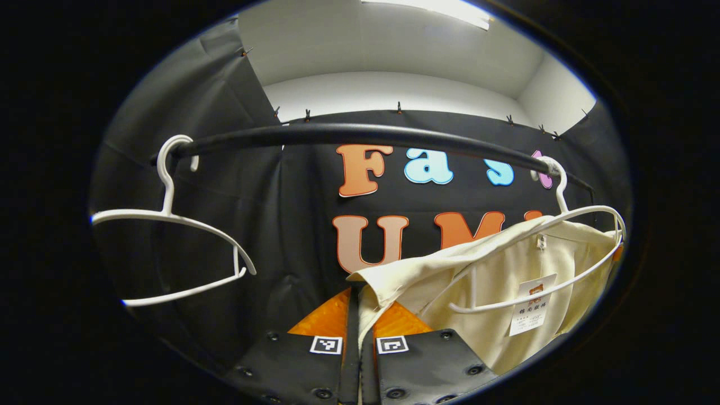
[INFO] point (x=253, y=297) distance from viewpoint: 53.9 centimeters
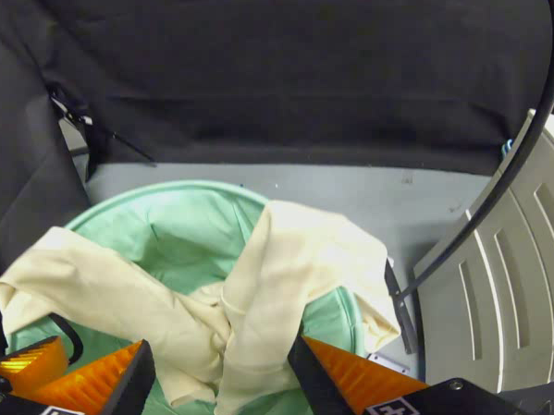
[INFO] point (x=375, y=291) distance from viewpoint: 26.5 centimeters
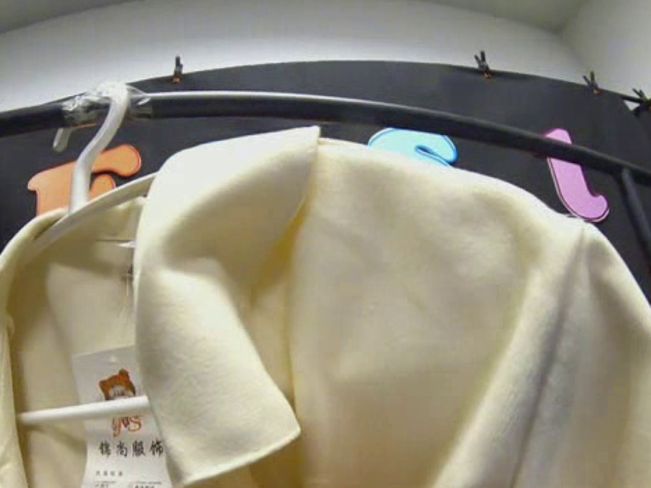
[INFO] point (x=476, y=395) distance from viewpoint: 11.1 centimeters
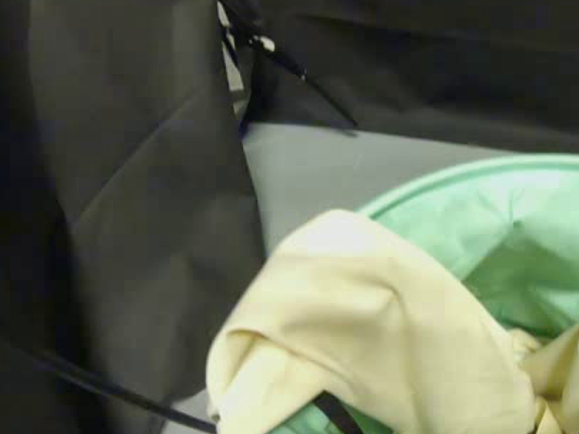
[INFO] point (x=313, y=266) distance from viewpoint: 24.6 centimeters
